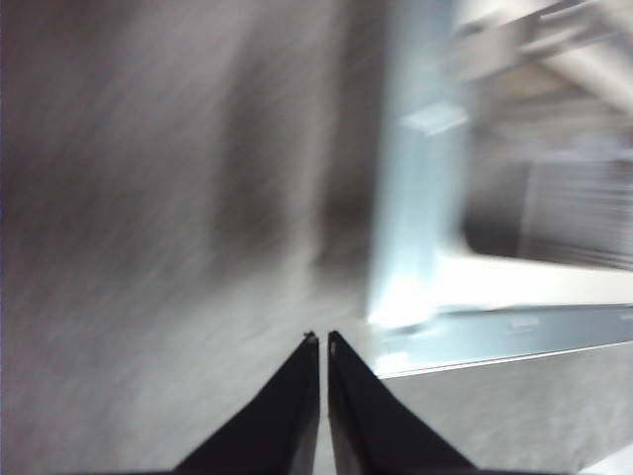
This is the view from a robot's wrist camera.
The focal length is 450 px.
The open door at pixel x=416, y=326 appears at a camera distance of 150 mm.
The distance from the camera to the surface at x=537, y=248 is 277 mm.
As the crow flies, the open door at pixel x=416, y=326 to the surface at x=537, y=248 is 163 mm.
The Euclidean distance from the surface at x=448, y=41 to the surface at x=569, y=171 measures 186 mm.
Relative to the camera, the surface at x=348, y=430 sits at a depth of 78 mm.
The surface at x=448, y=41 sits 149 mm from the camera.
Depth comparison of the surface at x=316, y=152 and the surface at x=406, y=217: the farther is the surface at x=316, y=152.
